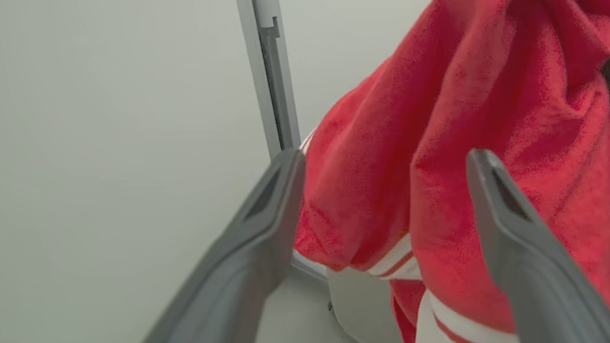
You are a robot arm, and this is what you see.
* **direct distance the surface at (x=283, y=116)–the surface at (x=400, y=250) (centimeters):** 63.3
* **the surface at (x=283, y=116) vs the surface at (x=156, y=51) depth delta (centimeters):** 18.0
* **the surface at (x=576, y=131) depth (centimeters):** 10.9
